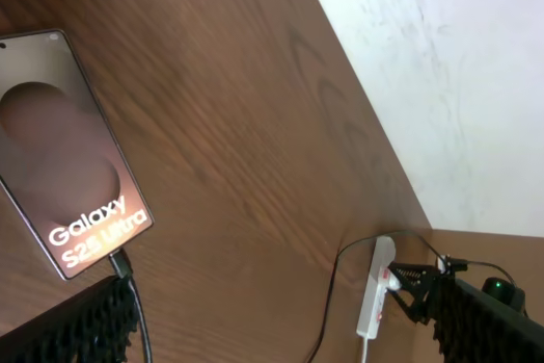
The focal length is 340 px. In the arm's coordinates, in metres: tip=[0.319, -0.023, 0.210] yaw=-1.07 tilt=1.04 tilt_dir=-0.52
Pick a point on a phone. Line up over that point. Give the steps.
Phone: pixel (31, 118)
Where the gripper would land: (14, 227)
Offset right in the image ≈ 0.005 m
Offset up in the image ≈ 0.072 m
Image right, in the arm's axes = (cos(yaw), sin(yaw)) = (cos(-1.07), sin(-1.07)) = (0.480, -0.877)
Image up, in the arm's axes = (-sin(yaw), cos(yaw)) = (0.877, 0.480)
Move = offset right × image right + offset up × image up = 0.005 × (0.480, -0.877) + 0.072 × (0.877, 0.480) = (0.066, 0.030) m
Target = tip + move = (0.319, -0.023) + (0.066, 0.030) = (0.385, 0.007) m
Distance to move = √(0.066² + 0.030²) = 0.072 m
Lined up before the move (within 0.02 m)? 0.072 ≥ 0.02, so no
